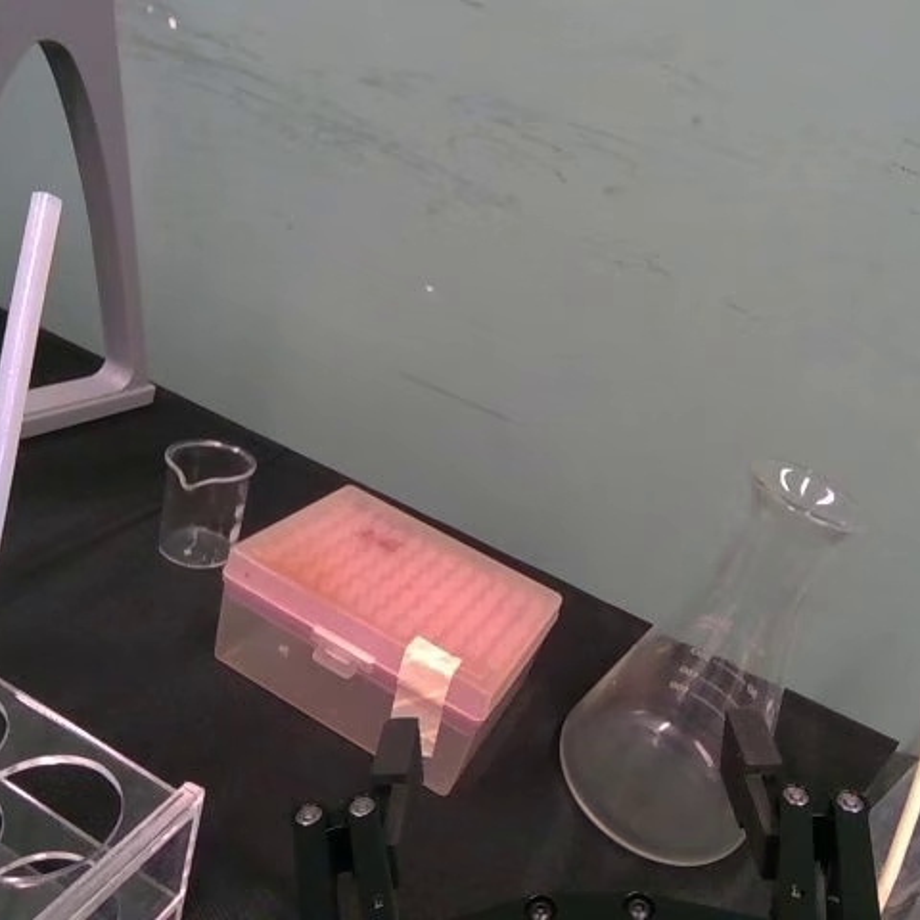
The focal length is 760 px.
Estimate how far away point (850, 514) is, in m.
0.261
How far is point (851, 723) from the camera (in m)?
0.405
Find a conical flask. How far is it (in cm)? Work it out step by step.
Location: (643, 736)
Edge pixels: (630, 847), (769, 463)
Size in pixels = sqrt((769 - 630)^2 + (847 - 463)^2) = 408 px
Physical size: about 15.6 cm
Depth = focal length * physical size / size in pixels = 760 * 15.6 / 408 = 29.1 cm
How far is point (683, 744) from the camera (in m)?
0.274
